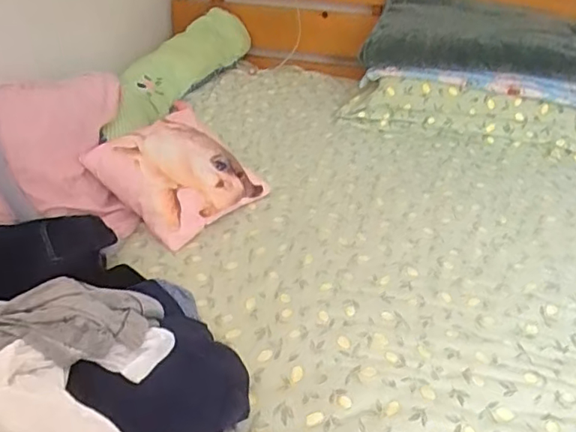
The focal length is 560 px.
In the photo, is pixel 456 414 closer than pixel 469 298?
Yes

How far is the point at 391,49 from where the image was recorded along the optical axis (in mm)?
1538

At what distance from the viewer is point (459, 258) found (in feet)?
3.745

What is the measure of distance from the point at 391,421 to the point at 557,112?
39.42 inches

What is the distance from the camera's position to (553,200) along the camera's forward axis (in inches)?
52.18

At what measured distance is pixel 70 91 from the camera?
112.2cm

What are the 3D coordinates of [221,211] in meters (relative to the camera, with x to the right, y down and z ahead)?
(-0.142, -0.010, 1.205)

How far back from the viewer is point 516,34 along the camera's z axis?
1.444 meters

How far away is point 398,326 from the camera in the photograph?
3.208 feet

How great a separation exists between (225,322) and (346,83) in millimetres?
1047

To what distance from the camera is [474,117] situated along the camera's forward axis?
1.523 meters

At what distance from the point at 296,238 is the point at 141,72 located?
81.2 centimetres

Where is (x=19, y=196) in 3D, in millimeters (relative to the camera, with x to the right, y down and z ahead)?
(-540, -38, 1128)

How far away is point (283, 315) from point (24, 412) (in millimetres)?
482

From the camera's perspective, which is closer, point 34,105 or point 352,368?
point 352,368

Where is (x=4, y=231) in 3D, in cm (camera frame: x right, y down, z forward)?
(-52.6, 2.9, 104.3)

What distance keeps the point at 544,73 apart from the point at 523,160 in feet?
0.728

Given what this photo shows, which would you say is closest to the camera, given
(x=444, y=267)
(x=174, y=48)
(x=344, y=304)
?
(x=344, y=304)

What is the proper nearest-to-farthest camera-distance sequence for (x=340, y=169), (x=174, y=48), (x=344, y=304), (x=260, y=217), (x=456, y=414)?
1. (x=456, y=414)
2. (x=344, y=304)
3. (x=260, y=217)
4. (x=340, y=169)
5. (x=174, y=48)

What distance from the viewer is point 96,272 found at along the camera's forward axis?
3.365ft

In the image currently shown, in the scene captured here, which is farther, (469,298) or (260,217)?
(260,217)

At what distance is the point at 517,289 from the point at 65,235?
33.51 inches

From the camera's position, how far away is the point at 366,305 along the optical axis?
1014mm
